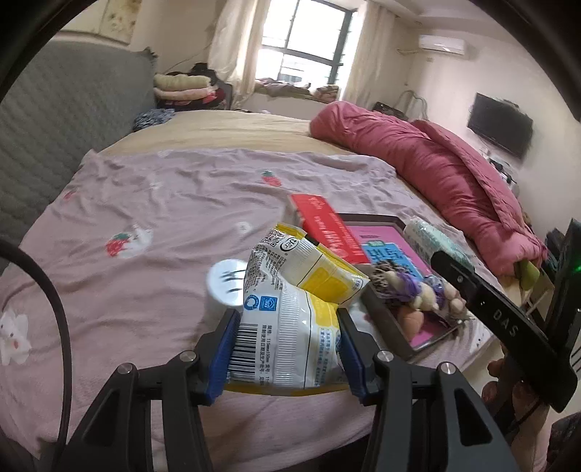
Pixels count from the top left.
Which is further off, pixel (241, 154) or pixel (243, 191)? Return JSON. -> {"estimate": "pixel (241, 154)"}
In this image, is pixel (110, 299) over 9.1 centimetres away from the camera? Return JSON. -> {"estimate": true}
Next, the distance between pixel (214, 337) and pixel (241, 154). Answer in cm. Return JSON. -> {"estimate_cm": 67.9}
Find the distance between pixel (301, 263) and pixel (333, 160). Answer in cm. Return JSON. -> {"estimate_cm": 74.8}
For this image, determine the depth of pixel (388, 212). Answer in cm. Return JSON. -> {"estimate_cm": 58.0}
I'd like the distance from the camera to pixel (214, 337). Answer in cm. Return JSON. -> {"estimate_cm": 8.4}
